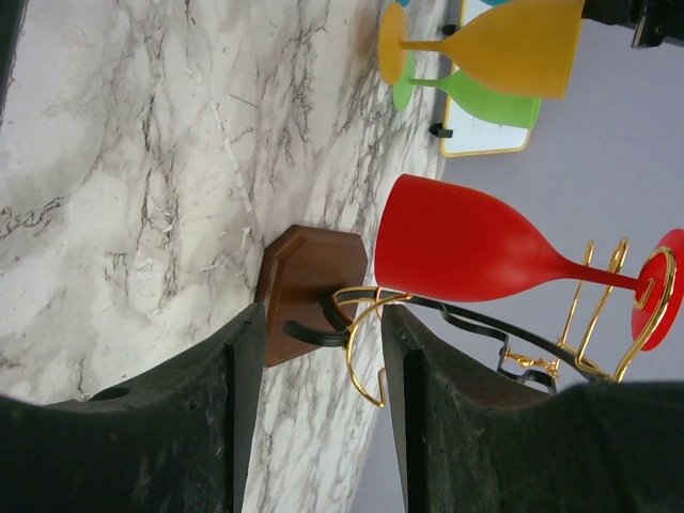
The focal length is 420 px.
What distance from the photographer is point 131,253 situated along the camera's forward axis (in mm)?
244

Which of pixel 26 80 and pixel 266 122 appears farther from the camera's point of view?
pixel 266 122

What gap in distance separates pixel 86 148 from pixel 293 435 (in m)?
0.412

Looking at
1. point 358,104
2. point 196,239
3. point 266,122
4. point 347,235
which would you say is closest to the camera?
point 196,239

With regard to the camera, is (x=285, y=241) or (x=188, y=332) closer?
(x=188, y=332)

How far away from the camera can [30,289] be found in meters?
0.198

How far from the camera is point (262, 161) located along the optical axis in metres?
0.329

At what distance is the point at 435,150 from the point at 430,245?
0.530 m

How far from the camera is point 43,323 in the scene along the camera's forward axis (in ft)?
0.679

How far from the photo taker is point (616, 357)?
0.699m

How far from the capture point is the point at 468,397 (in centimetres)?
6.8

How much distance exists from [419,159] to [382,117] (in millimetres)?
188

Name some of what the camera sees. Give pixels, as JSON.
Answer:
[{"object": "wire hook", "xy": [351, 366]}]

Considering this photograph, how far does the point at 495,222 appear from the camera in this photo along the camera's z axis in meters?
0.255

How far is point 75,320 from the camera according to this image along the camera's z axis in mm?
222

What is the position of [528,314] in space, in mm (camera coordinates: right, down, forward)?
(335, 102, 761)

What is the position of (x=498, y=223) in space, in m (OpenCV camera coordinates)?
(0.094, -0.021, 0.255)

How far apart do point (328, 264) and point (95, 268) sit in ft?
0.800
